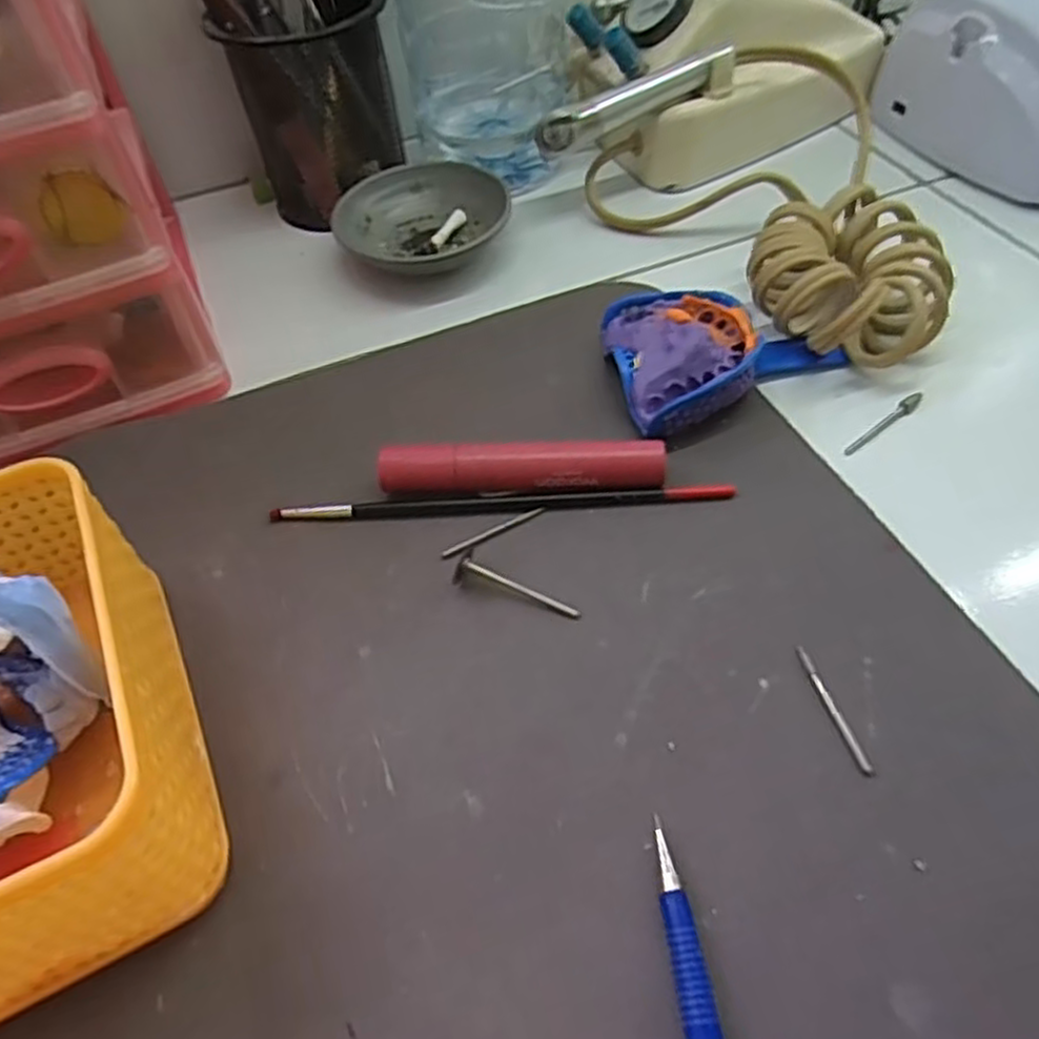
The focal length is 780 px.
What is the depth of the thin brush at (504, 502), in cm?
29.2
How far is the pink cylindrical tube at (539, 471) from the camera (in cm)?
29.0
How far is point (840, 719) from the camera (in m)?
0.230
